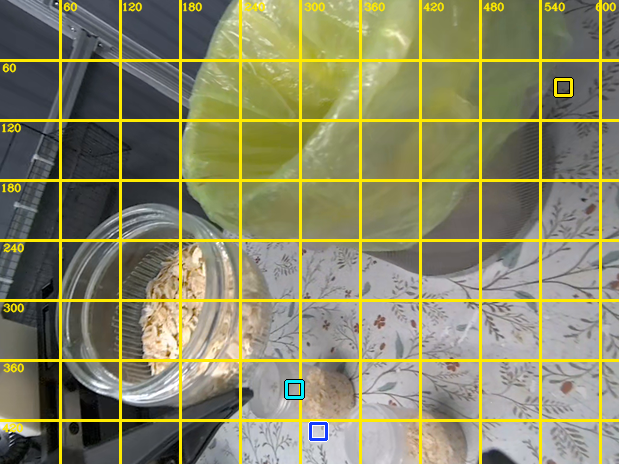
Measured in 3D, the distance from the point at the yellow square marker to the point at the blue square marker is 47.2 cm.
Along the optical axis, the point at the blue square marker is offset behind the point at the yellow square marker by 9.3 cm.
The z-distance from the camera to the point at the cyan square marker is 44.3 cm.
